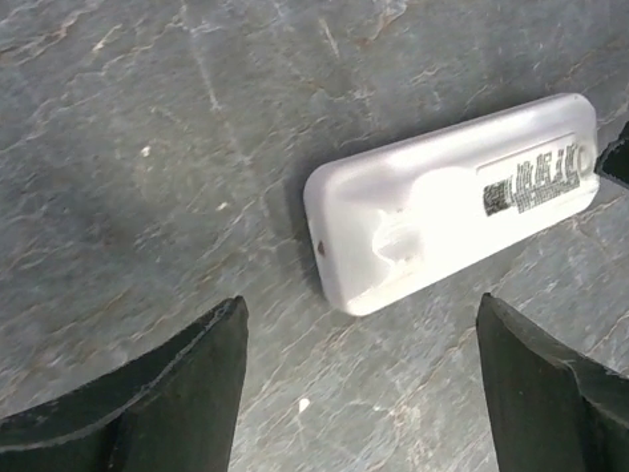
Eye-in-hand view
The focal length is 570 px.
### In this picture, how far from the camera is point 178,208, in inches?
6.4

### Is point 482,411 in front of point 524,372, as seen from the camera? Yes or no?
no

### Depth to point 573,36, please. Use inches.
9.2

### Depth to point 244,273, please. Use inches.
6.9

### Give me the depth of point 565,64. Use inches.
9.2

### I want to know how far point 500,267 is from point 524,372. Use inches.
5.4

### What's the distance from my viewpoint to point 500,267, in inches?
9.2

